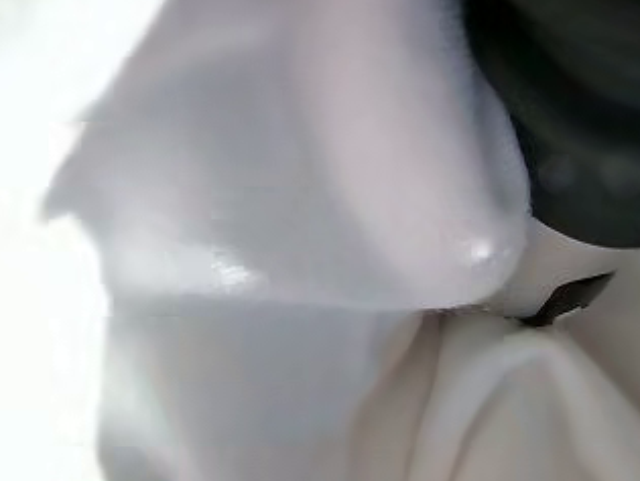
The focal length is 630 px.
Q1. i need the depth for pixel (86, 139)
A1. 7.6 centimeters

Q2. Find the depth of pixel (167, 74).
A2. 7.4 centimeters

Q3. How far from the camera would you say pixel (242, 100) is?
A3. 7.5 centimeters

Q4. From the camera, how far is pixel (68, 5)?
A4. 6.7 centimeters

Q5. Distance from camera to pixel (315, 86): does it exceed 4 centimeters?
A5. yes

